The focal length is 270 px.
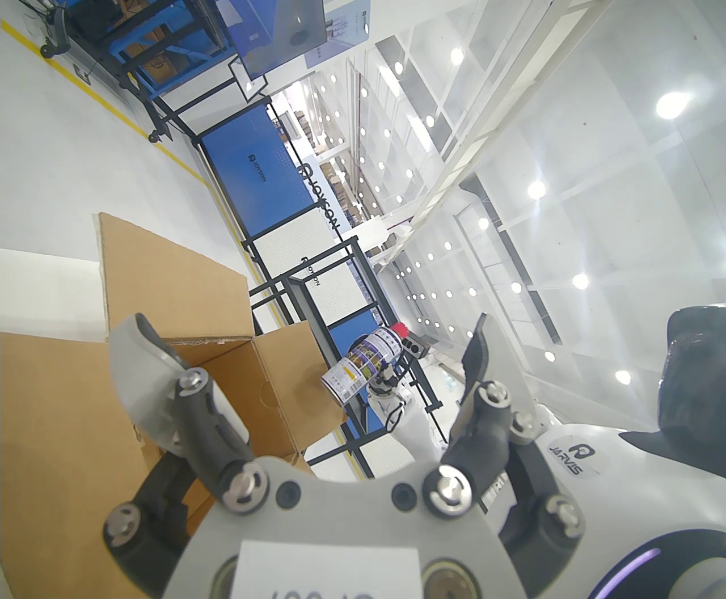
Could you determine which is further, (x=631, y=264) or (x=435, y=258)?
(x=435, y=258)

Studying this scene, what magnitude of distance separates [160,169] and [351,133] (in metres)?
5.00

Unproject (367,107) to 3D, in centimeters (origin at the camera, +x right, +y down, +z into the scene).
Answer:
(45.8, -431.4, 582.0)

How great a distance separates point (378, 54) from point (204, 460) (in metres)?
6.44

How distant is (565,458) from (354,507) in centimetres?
51.5

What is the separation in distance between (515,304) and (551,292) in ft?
2.91

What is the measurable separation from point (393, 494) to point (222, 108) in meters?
4.08

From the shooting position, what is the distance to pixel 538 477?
0.07 meters

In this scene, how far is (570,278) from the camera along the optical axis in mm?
4851

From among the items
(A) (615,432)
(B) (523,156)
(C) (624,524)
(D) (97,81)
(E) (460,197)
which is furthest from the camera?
(E) (460,197)

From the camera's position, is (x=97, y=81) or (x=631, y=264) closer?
(x=97, y=81)

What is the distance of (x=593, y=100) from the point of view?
11.378ft

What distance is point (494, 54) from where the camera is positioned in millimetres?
3757

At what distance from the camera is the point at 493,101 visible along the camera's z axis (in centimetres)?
407.7

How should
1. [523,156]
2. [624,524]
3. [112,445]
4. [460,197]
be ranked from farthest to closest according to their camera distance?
[460,197] → [523,156] → [624,524] → [112,445]

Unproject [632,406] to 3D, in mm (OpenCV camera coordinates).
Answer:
(5245, 1871, 4594)

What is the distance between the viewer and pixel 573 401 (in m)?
5.37

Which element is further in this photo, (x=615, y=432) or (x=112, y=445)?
(x=615, y=432)

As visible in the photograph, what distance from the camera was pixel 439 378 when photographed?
6.35 metres

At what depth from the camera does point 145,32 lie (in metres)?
1.83

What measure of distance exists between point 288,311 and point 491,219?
16.225 feet

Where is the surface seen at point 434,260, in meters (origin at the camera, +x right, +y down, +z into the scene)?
(2.305, -1.161, 7.120)

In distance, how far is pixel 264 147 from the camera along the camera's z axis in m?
3.21
